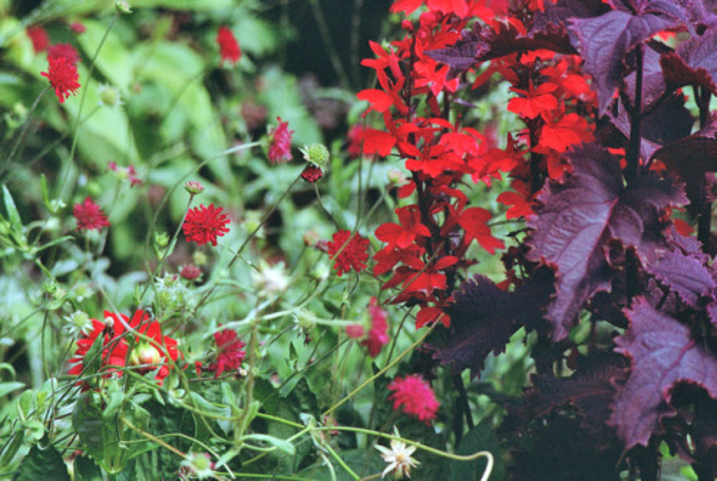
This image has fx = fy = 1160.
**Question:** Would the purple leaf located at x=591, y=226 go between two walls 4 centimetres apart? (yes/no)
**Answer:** No

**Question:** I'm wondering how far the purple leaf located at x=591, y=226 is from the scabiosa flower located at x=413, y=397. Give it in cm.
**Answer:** 15.3 centimetres

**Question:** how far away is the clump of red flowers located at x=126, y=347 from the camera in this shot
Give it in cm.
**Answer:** 81.9 centimetres

